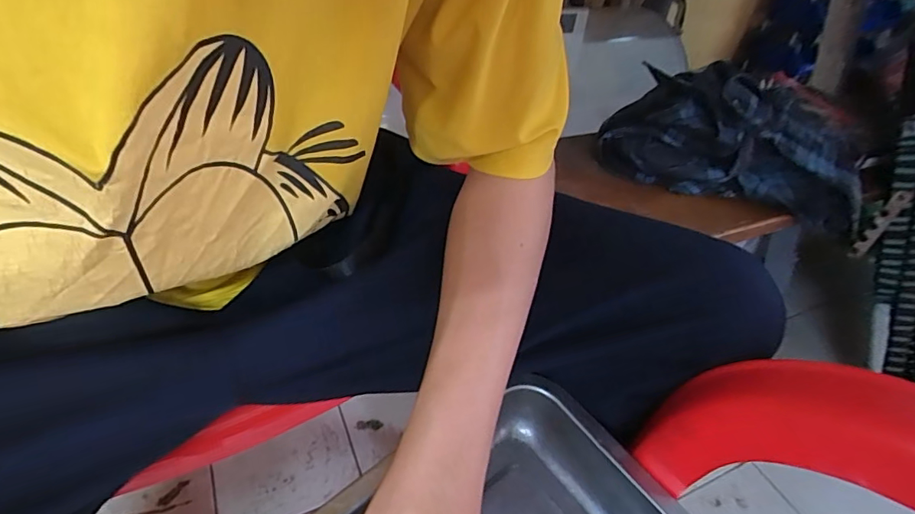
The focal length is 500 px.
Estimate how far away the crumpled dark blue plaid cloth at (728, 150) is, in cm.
63.9
